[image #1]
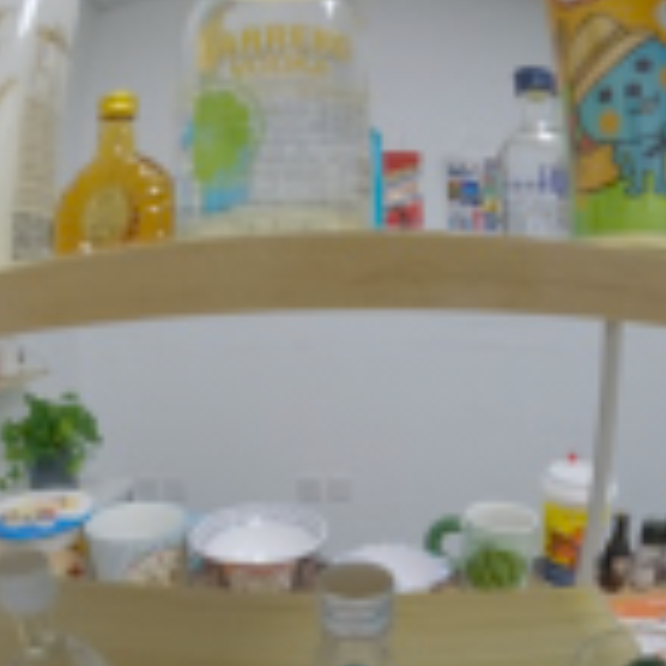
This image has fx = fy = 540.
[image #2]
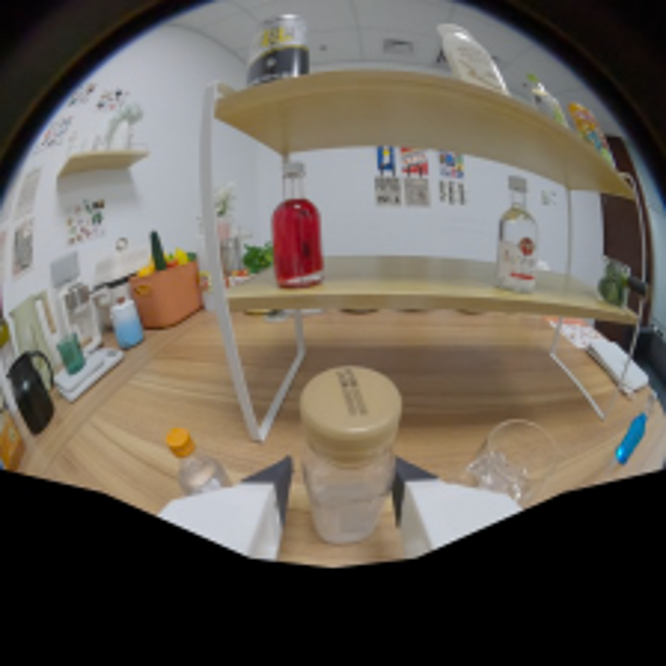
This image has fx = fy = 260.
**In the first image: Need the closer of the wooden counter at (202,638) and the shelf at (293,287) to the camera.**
the shelf

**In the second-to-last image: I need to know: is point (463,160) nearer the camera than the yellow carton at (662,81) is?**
no

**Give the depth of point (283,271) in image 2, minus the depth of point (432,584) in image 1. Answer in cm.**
-31.1 cm

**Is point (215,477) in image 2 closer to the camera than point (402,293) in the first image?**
no

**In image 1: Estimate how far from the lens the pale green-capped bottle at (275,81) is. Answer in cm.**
approx. 8.5 cm

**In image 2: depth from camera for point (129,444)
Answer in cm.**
approx. 22.8 cm

